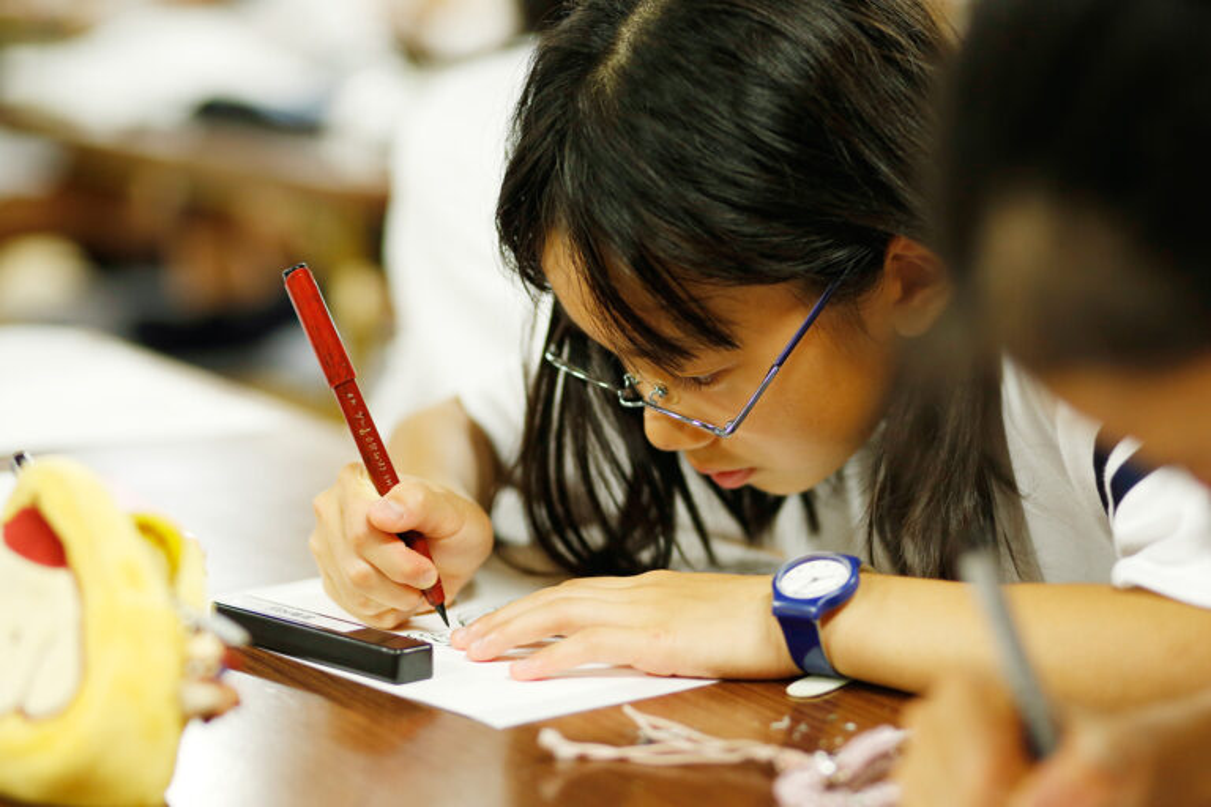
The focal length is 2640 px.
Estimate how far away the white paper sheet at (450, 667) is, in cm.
100.0
